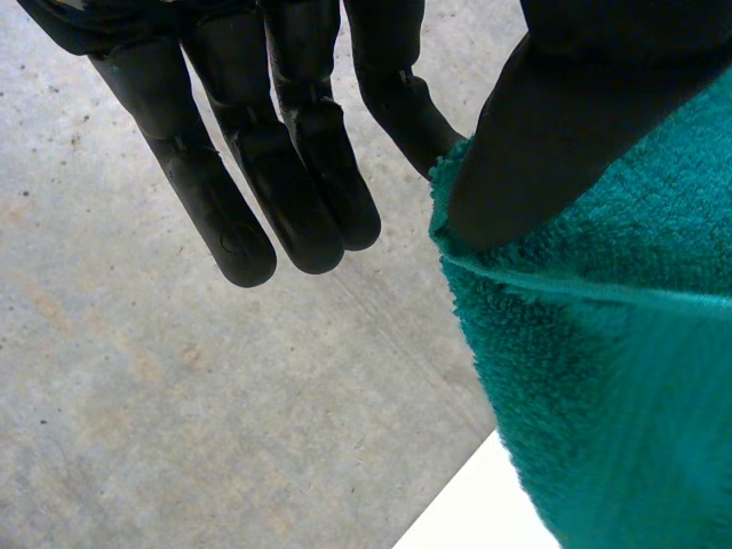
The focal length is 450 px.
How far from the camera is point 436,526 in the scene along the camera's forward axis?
2.030 ft

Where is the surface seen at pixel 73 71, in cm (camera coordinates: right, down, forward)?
(-45.5, -32.1, 69.0)

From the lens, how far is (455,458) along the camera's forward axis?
0.708m

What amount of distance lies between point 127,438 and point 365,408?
33.7 centimetres

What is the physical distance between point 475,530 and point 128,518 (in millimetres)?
455

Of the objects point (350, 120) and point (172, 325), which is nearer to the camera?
point (172, 325)

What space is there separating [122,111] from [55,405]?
1.459 ft

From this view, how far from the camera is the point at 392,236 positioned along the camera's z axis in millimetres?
755

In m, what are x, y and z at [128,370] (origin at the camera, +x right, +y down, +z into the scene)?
(-0.337, 0.129, 0.630)

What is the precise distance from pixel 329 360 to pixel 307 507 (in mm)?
212

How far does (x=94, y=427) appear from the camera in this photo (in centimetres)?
60.8

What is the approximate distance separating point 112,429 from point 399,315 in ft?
1.462

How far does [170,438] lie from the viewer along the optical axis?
2.052ft

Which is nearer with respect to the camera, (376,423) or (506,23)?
(376,423)

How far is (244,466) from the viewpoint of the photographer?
64.0 cm

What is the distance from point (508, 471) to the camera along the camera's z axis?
1.961ft

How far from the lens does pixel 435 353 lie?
0.733 m

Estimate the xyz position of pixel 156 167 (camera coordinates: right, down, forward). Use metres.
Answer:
(-0.326, -0.172, 0.691)

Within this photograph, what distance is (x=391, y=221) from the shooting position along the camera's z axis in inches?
29.90

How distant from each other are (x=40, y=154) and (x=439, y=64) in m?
0.681
